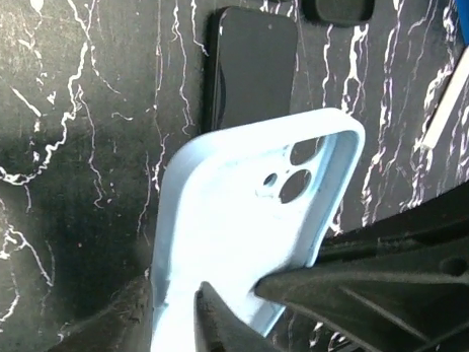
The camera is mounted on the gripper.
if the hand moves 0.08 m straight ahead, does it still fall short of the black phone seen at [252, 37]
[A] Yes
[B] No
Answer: A
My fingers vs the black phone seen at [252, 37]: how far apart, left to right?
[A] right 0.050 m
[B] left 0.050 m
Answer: A
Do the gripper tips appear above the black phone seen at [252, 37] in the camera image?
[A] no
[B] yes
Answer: A
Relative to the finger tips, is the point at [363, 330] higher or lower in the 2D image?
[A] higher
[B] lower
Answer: B
